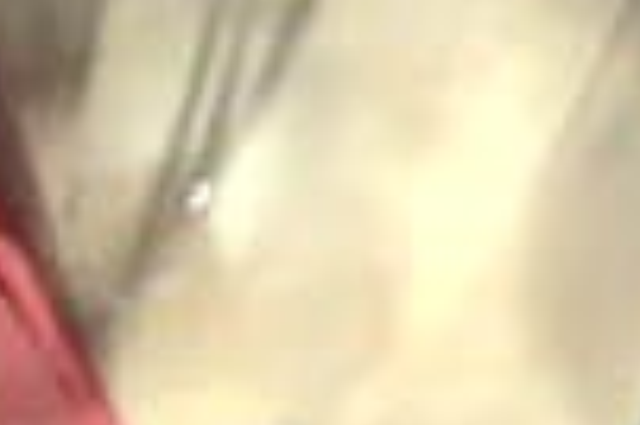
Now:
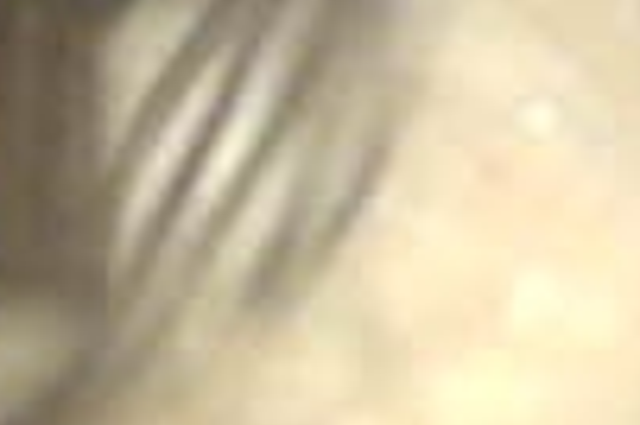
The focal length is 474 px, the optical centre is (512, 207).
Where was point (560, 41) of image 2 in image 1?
[465, 378]
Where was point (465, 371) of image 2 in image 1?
out of view
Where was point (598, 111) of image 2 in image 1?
[491, 385]
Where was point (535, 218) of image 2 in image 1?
out of view
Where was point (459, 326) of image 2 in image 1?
out of view
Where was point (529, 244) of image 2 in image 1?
out of view
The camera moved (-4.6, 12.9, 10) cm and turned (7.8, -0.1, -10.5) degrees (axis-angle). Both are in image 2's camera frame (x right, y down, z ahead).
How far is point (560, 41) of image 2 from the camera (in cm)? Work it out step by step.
Match in image 1: (465, 378)
Lens distortion: small
With the camera's turn undone = (465, 378) rotated by (-7.8, 0.1, 10.5) degrees = (425, 442)
Disparity in y = 442 - 41 = 401 px
Pixels from centre = 442 - 207 = 235 px
Depth = (focal length · move down - pixels from centre · move ahead) / disparity = (474 · 12.9 - 235 · 10) / 401 = (6114.6 - 2350) / 401 = 3764.6 / 401 = 9.4 cm
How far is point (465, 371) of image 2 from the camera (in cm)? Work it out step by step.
Match in image 1: out of view, so can't triangulate
Depth by eye ≈ 10.7 cm
